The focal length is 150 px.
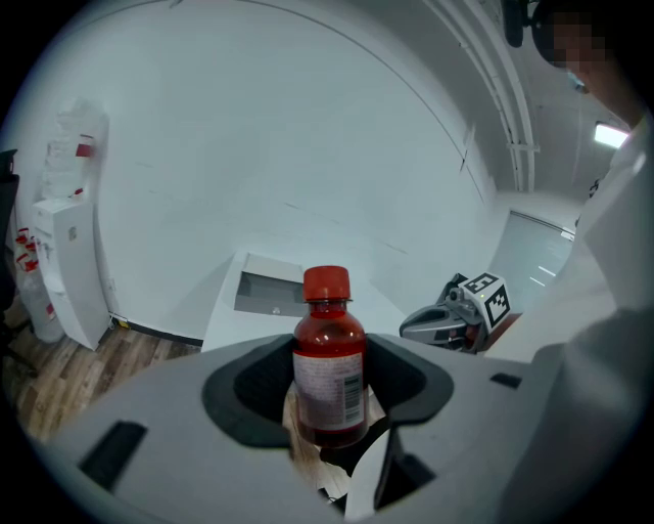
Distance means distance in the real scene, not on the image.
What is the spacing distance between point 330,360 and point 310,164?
0.704 meters

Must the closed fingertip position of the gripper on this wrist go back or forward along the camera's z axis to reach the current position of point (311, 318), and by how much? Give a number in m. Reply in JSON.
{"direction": "back", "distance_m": 0.024}

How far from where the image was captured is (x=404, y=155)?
73.8cm

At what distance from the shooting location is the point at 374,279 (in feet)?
3.305

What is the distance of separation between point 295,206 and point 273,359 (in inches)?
25.58

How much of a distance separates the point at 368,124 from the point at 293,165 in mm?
453

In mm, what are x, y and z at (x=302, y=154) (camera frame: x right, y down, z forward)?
(-107, -449, 560)

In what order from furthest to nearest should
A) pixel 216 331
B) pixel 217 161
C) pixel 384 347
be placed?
pixel 217 161
pixel 216 331
pixel 384 347

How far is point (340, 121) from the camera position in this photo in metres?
0.566

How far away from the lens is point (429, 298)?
1.400 m

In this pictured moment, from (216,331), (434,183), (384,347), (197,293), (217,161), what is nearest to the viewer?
(384,347)

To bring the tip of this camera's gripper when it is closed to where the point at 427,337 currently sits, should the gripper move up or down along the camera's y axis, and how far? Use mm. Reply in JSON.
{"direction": "down", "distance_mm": 62}

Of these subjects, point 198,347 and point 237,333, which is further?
point 198,347

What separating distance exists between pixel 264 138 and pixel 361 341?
70.6cm

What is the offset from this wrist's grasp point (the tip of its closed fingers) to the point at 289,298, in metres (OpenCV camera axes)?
(-0.130, 0.060, 0.356)

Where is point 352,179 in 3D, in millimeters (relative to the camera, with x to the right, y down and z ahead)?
(114, -404, 698)

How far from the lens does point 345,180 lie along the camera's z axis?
69.2cm

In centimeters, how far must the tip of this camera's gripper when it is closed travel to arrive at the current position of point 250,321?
29.6

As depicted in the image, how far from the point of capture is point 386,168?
0.736 metres

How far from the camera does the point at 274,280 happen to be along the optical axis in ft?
1.494

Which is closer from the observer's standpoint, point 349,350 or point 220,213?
point 349,350

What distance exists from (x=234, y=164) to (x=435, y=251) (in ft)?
4.787

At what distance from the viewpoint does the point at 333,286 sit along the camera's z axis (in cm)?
8.4

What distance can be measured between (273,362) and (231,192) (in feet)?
2.149

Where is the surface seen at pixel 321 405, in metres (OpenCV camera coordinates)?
(-0.004, 0.080, 0.068)

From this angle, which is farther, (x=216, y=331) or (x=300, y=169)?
(x=300, y=169)

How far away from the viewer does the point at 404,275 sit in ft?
3.651
